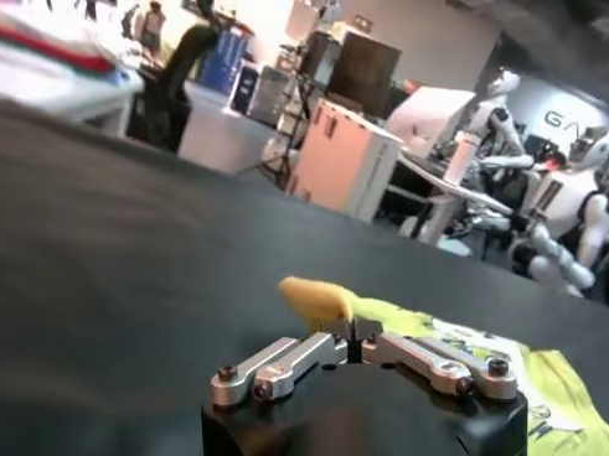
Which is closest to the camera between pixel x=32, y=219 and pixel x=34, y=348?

Pixel x=34, y=348.

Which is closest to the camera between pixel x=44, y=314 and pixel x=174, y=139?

Pixel x=44, y=314.

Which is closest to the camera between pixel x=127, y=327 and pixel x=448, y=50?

Pixel x=127, y=327.

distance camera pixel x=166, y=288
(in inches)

11.8 inches.

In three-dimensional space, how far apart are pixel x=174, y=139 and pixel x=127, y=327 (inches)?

69.5 inches.

